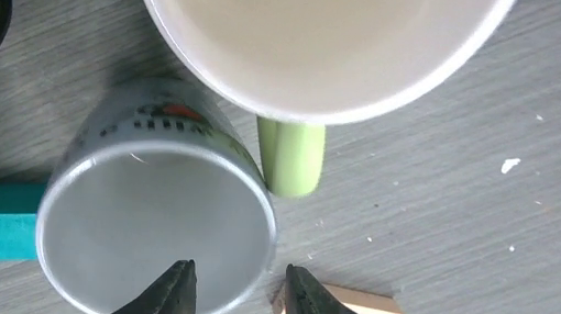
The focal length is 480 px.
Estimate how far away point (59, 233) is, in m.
0.136
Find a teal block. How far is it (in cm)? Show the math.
Pixel: (1, 205)
Edge pixels: (3, 184), (3, 260)
Span in pixels = 260 - 184 = 76 px
Actual span: about 3.3 cm
Distance from the camera = focal length * actual span / span in pixels = 480 * 3.3 / 76 = 20.8 cm
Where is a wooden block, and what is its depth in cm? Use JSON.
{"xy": [374, 306], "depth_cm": 27.9}
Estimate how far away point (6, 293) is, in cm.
24.9
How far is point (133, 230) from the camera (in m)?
0.168
